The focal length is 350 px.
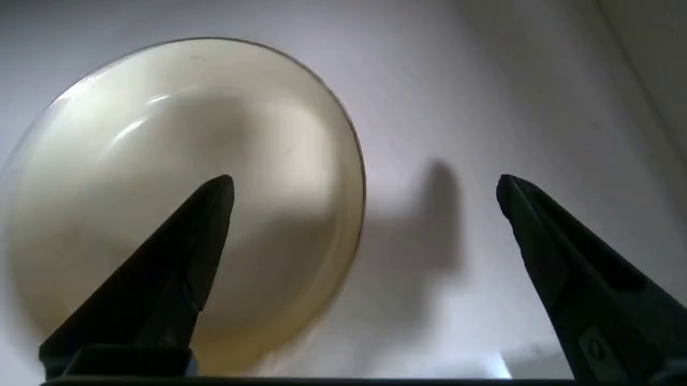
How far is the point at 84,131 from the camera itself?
0.156 metres

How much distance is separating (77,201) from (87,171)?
1.4cm

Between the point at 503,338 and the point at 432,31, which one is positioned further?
the point at 432,31

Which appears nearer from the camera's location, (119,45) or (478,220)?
(478,220)

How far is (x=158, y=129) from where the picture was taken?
0.534 ft

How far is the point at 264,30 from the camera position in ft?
0.637

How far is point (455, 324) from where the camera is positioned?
5.51 inches

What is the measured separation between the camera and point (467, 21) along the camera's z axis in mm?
185

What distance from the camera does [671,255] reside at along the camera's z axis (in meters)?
0.140

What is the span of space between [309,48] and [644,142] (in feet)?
0.536

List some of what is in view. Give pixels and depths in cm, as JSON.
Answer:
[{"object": "dish", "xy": [160, 193], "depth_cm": 16.1}]

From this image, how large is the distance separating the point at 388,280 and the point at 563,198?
83 millimetres

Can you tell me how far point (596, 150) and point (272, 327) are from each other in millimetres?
162

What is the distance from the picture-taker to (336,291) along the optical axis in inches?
5.83

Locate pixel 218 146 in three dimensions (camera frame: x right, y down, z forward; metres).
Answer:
(-0.058, -0.021, 0.163)

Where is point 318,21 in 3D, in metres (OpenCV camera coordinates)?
(-0.014, -0.093, 0.193)

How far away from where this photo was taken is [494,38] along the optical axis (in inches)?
7.08
